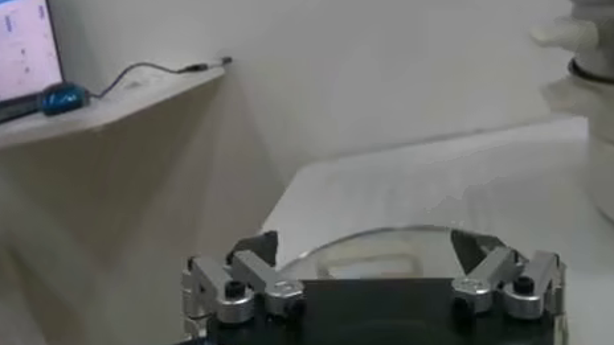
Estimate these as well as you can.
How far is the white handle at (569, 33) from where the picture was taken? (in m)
approx. 0.363 m
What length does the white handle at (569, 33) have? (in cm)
approx. 5.5 cm
